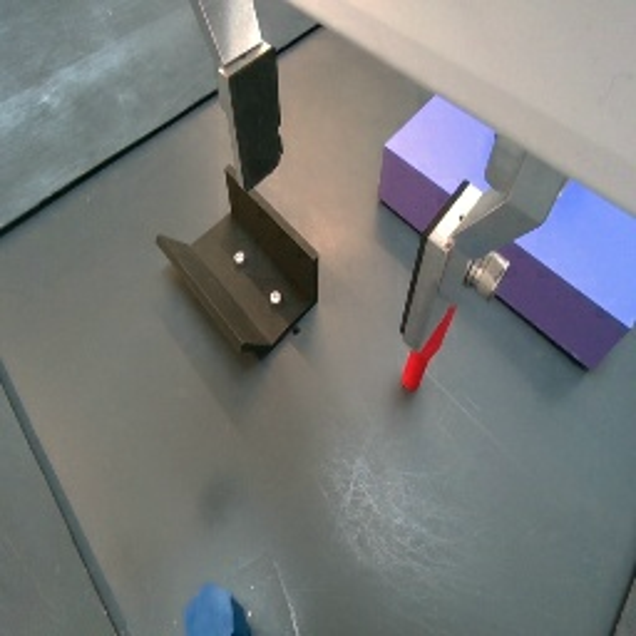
1. So how far away from us is point (358,150) in this picture?
Around 456 mm.
2. Check which of point (217,26) and point (386,527) is farther from the camera.
Point (386,527).
3. Need to know how much deeper point (88,217) is than point (520,500).
Around 124 mm.
4. In this picture, how far from the camera is point (237,493)?
Around 288 mm.
5. How much distance separates the camera from point (458,570)?
Around 266 mm.
